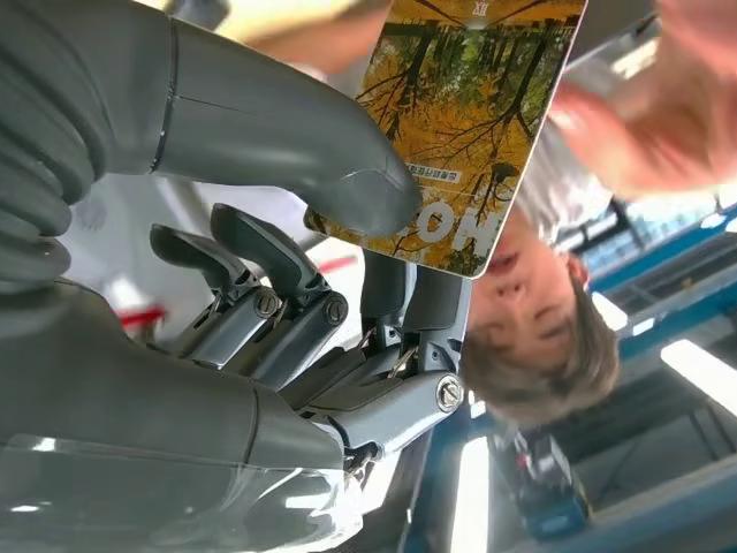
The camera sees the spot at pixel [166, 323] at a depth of 1.44 m.
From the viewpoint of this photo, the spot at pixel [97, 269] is 1.43 m away.
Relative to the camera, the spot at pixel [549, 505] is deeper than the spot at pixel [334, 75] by 1.53 m.
